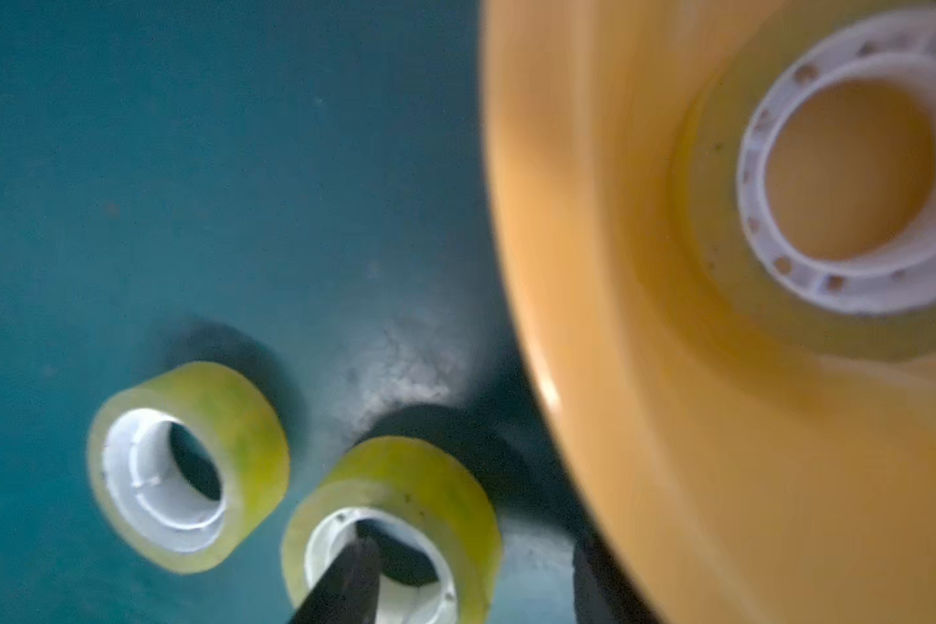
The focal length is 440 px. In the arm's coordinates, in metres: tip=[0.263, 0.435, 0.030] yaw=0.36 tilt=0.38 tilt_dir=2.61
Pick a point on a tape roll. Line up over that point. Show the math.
Tape roll: pixel (184, 531)
Spot straight below the gripper: (465, 581)
Offset right in the image ~ -0.074 m
Offset up in the image ~ -0.001 m
Image right, in the arm's axes = (cos(yaw), sin(yaw)) = (cos(0.36), sin(0.36)) = (0.936, 0.352)
Image up, in the arm's axes = (-sin(yaw), cos(yaw)) = (-0.352, 0.936)
Move = offset right * image right + offset up * image up = -0.074 * (0.936, 0.352) + (-0.001) * (-0.352, 0.936) = (-0.069, -0.027) m
Goal = tip + move = (0.263, 0.435) + (-0.069, -0.027) = (0.194, 0.408) m
Distance to move = sqrt((-0.069)**2 + (-0.027)**2) = 0.074 m
Lined up before the move (within 0.02 m)? 0.074 >= 0.02, so no
